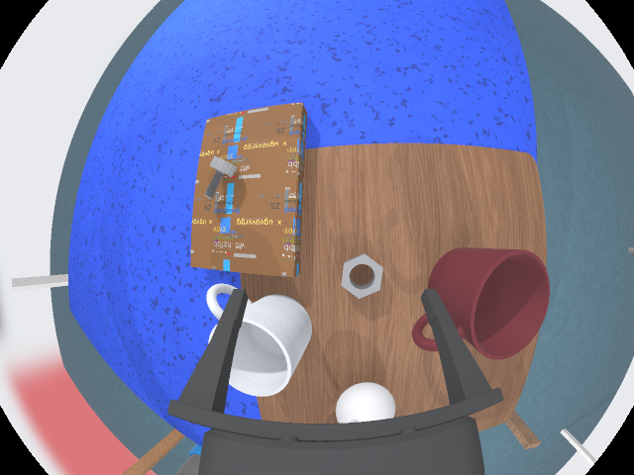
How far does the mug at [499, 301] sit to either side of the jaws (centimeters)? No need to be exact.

Estimate: 18 centimeters to the right.

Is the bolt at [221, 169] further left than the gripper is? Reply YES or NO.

YES

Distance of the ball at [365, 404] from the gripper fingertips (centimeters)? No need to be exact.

Looks like 16 centimeters.

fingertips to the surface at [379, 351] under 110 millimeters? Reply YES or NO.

NO

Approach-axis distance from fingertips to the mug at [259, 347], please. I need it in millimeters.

Around 43 millimeters to go.

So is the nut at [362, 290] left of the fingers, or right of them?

Right for the nut at [362, 290].

